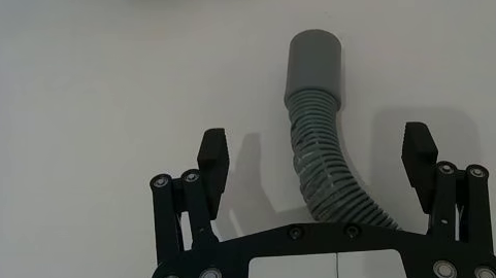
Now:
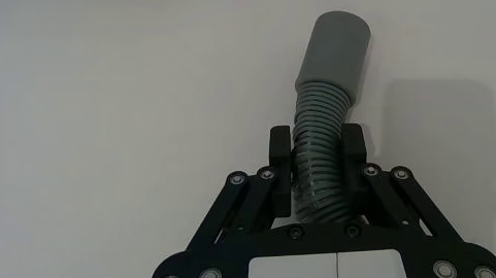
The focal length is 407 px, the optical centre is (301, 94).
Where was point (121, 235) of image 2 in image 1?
[124, 241]
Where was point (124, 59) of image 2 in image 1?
[130, 74]
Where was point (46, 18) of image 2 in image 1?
[55, 34]
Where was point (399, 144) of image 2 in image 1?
[390, 156]
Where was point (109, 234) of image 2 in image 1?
[113, 240]
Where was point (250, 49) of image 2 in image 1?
[250, 67]
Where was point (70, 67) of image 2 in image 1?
[78, 81]
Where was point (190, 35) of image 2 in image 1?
[193, 53]
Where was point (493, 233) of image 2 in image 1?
hidden
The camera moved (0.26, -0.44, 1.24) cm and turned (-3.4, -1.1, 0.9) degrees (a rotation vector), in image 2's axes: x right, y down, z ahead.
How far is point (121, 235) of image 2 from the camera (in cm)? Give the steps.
Same point in image 1: (124, 241)
Lens distortion: small
Corrected for the turn = (124, 241) rotated by (3.4, 1.1, -0.9) degrees = (139, 216)
Disparity in y = 216 - 235 = -19 px
Pixels from centre = 216 - 94 = 122 px
Depth = (focal length * move down - pixels from centre * move ahead) / disparity = (407 * (-0.44) - 122 * 1.24) / (-19) = (-179.08 - 151.28) / (-19) = -330.36 / (-19) = 17.4 cm
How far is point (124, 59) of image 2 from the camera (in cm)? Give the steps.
Same point in image 1: (130, 74)
Lens distortion: small
Corrected for the turn = (130, 74) rotated by (3.4, 1.1, -0.9) degrees = (138, 53)
Disparity in x = 138 - 124 = 14 px
Pixels from centre = 138 - 301 = -163 px
Depth = (focal length * move right - pixels from centre * move ahead) / disparity = (407 * 0.26 - (-163) * 1.24) / 14 = (105.82 - (-202.12)) / 14 = 307.94 / 14 = 22.0 cm
